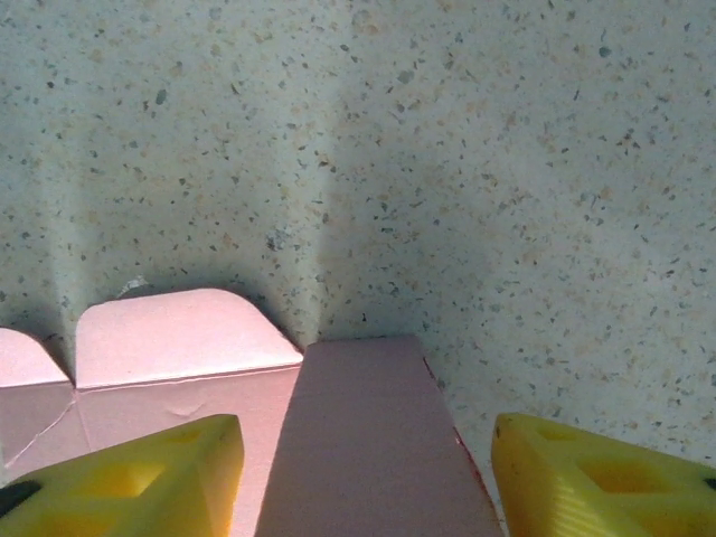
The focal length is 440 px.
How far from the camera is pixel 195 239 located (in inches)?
6.42

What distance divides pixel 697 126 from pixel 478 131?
2.74 inches

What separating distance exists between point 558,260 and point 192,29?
0.487 feet

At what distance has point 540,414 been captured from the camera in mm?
165

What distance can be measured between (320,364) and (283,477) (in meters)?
0.06

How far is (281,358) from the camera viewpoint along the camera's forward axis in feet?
0.56

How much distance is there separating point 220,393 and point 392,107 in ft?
0.41

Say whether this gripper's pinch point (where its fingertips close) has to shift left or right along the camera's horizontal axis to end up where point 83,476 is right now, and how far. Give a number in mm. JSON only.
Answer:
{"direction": "left", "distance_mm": 43}

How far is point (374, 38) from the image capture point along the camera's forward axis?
14.3 cm

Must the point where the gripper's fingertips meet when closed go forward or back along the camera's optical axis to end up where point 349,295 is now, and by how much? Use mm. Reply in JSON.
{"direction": "forward", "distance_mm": 69}

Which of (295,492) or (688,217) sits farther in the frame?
(688,217)

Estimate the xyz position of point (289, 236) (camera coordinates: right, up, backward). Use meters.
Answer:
(-0.026, 0.013, -0.159)

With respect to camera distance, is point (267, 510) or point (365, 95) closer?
point (267, 510)

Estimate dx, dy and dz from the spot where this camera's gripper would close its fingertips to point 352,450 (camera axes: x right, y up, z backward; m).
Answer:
(-0.003, -0.005, -0.005)

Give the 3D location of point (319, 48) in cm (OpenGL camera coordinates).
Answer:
(-1.3, 7.5, -14.5)

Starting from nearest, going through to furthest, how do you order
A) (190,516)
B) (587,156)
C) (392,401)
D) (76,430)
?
(190,516)
(392,401)
(587,156)
(76,430)

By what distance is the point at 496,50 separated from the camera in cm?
14.0

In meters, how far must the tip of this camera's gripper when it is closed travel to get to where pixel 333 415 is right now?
0.02

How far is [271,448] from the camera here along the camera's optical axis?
17.9 centimetres

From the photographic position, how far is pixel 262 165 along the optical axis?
0.15 meters

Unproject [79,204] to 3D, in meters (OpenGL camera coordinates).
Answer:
(-0.106, 0.026, -0.164)

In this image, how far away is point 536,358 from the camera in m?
0.16

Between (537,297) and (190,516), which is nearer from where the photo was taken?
(190,516)

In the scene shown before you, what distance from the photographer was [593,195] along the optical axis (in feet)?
0.48

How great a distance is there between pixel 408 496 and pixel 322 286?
9.2cm

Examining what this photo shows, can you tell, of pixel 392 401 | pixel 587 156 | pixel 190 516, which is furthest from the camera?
pixel 587 156

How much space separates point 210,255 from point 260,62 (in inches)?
2.77
